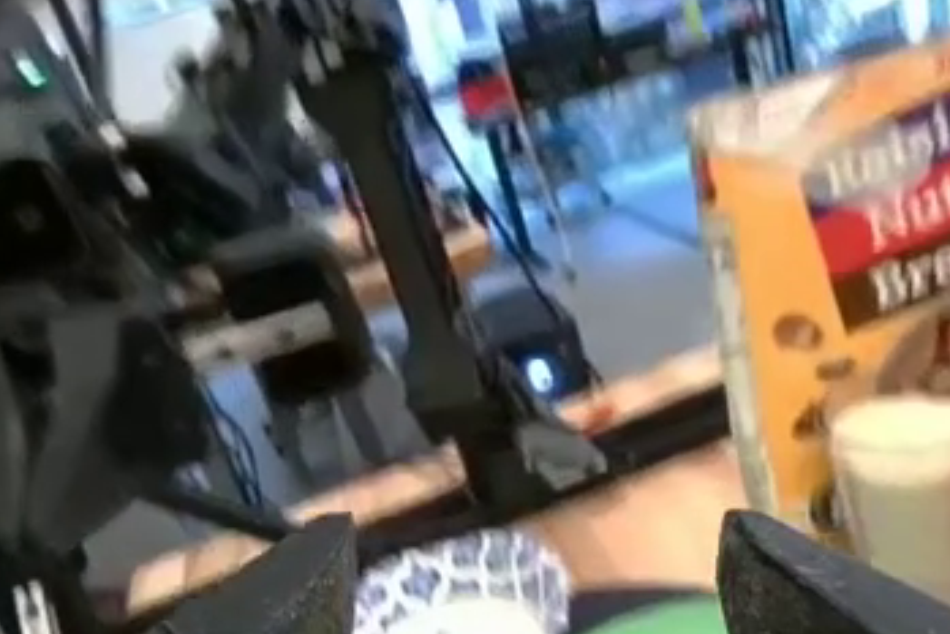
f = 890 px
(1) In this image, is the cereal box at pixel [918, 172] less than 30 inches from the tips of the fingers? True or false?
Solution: true
